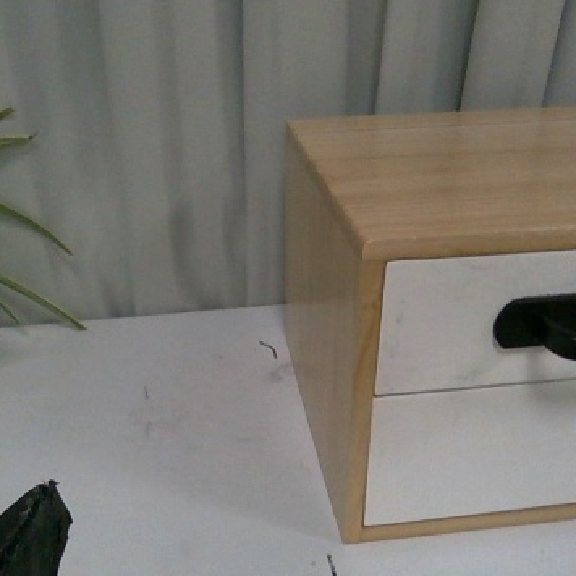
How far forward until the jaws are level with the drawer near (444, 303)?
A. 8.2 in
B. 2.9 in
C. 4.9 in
A

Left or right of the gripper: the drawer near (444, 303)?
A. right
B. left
A

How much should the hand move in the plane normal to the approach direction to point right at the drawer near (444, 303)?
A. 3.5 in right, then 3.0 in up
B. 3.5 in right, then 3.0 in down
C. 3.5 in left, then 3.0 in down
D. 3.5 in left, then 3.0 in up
B

